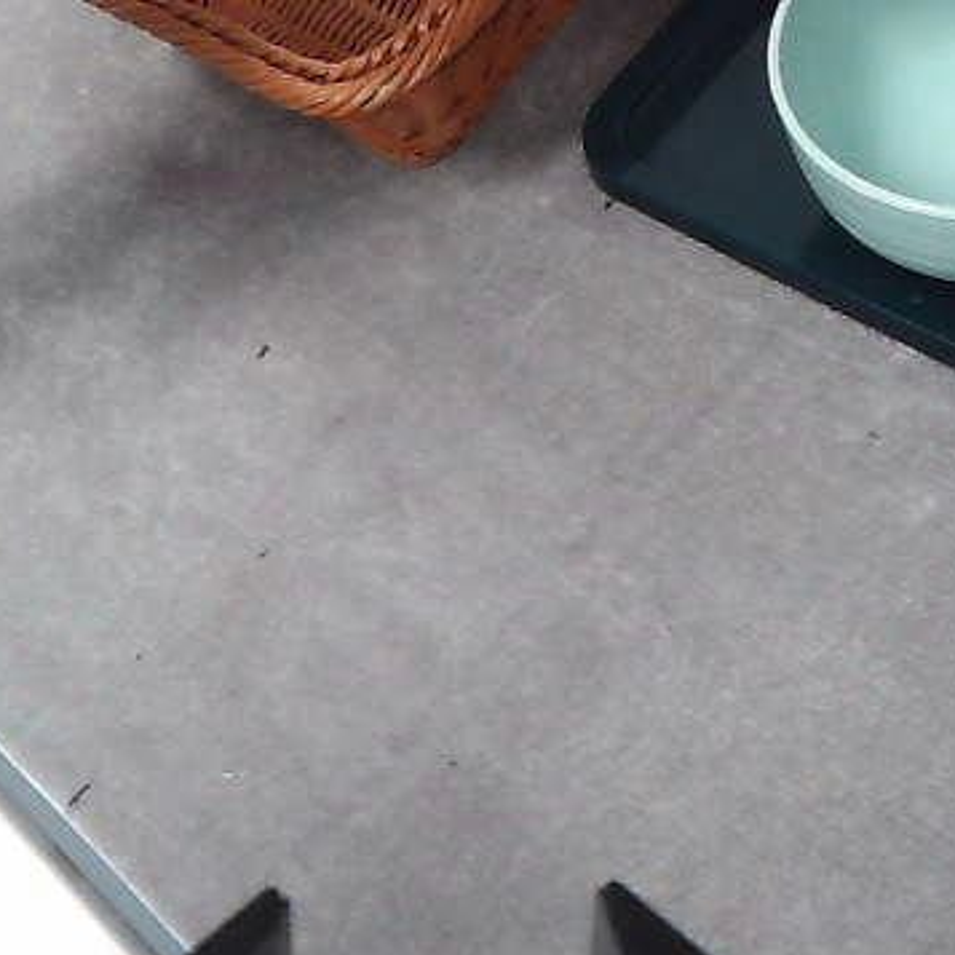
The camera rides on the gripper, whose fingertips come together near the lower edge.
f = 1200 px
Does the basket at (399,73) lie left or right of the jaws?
left
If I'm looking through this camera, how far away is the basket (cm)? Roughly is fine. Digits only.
35
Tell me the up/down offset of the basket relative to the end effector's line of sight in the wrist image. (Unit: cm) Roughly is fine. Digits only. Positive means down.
-10
